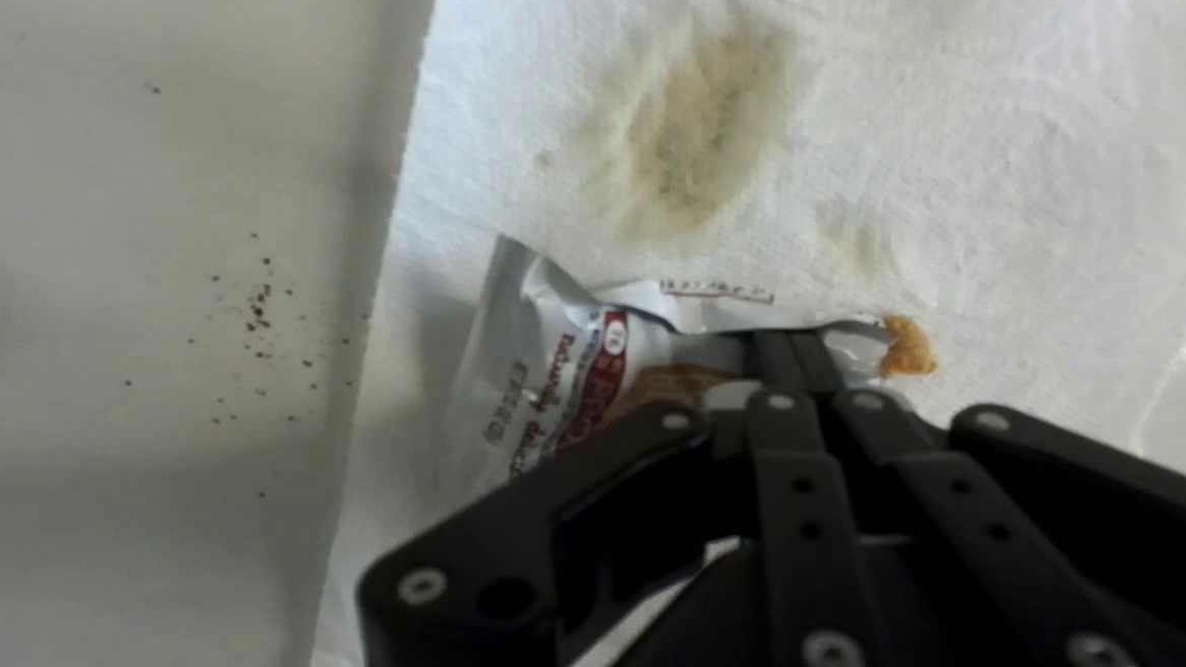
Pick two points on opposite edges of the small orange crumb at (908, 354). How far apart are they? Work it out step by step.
True span ≈ 1.3 cm
Endpoints: (908, 317), (908, 375)
Span in the image = 375 − 317 = 58 px
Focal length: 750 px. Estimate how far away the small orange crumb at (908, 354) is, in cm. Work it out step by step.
Depth = focal length × true span / span in the image = 750 × 1.3 / 58 = 16.8 cm
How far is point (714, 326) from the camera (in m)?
0.161
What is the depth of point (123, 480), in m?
0.167
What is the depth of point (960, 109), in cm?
15.7
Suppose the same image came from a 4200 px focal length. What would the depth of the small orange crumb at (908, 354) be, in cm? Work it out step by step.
Depth = focal length × true span / span in the image = 4200 × 1.3 / 58 = 94.1 cm
